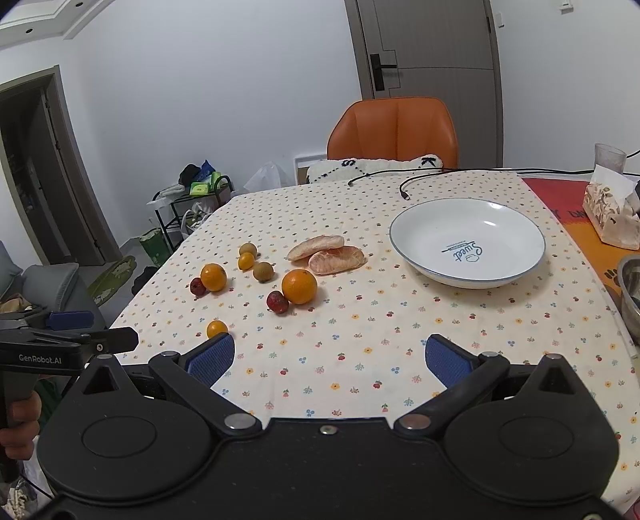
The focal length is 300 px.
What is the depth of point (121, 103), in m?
1.743
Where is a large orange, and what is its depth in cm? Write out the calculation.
Location: (299, 284)
Endpoints: (281, 287), (317, 287)
Size in the image = 317 − 281 = 36 px
Physical size ≈ 4.1 cm
Distance from the camera = focal length × physical size / size in the image = 300 × 4.1 / 36 = 34.2 cm
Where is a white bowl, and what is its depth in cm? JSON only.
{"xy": [463, 243], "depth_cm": 38.9}
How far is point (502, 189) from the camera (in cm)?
52.8
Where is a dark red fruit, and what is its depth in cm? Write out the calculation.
Location: (276, 302)
Endpoints: (269, 294), (286, 311)
Size in the image = √((286 − 269)² + (311 − 294)²) = 24 px
Physical size ≈ 2.8 cm
Distance from the camera = focal length × physical size / size in the image = 300 × 2.8 / 24 = 35.0 cm
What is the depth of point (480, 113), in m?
1.525
